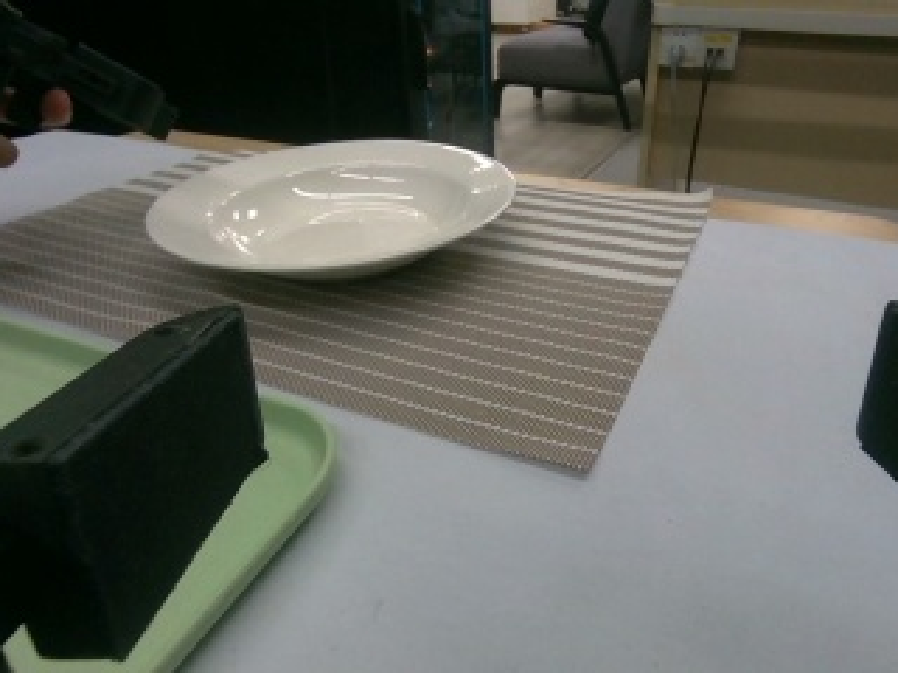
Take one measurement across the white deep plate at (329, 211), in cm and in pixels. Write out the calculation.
Actual span ≈ 19.9 cm
Edges: (150, 229), (516, 193)
Apparent span = √((516 − 150)² + (229 − 193)²) = 368 px
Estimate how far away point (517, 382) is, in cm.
26.5
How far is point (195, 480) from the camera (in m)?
0.075
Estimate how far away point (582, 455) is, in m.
0.226
